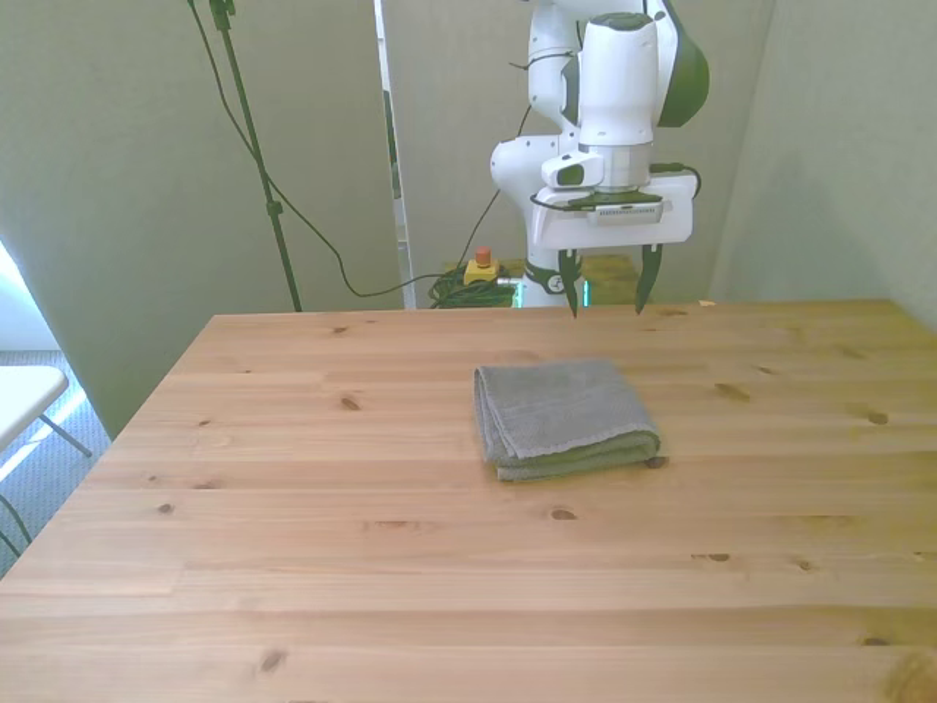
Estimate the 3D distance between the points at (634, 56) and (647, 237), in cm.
21.0
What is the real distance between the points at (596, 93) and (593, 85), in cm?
0.9
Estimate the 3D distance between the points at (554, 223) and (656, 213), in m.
0.126
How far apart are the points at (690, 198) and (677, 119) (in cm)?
10.8
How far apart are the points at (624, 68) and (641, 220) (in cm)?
17.8
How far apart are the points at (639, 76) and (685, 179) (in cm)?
14.7
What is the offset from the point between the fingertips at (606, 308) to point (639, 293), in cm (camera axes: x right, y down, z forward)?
3.9, -1.8, -1.8
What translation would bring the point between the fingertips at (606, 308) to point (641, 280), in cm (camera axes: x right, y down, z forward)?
3.9, -3.4, -3.0
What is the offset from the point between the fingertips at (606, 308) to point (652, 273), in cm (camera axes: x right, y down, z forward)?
5.1, -4.3, -3.5
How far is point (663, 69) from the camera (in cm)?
69.1
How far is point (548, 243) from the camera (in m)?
0.725
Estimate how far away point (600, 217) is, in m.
0.711
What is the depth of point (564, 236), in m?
0.721
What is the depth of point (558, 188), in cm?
67.9
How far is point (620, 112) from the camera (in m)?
0.632
